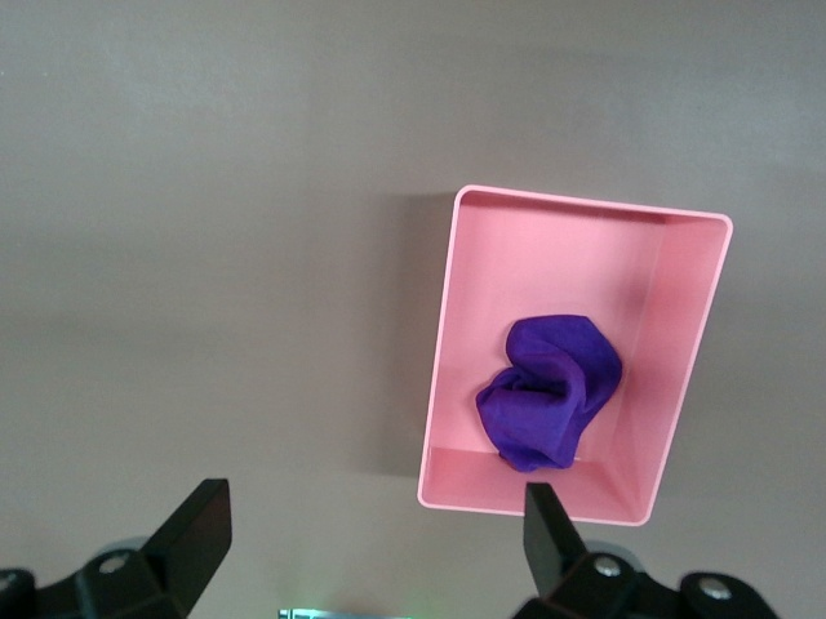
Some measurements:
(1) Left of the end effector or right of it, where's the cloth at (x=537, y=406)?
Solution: To grasp the cloth at (x=537, y=406), the jaws have to slide right.
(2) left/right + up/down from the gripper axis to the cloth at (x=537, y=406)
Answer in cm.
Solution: The sideways and vertical offset from the gripper's axis to the cloth at (x=537, y=406) is 14.2 cm to the right and 8.3 cm down.
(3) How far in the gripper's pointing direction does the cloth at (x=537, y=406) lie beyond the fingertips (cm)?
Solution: Only counting the approach direction, the cloth at (x=537, y=406) is forward of the fingertip plane by 35.5 cm.
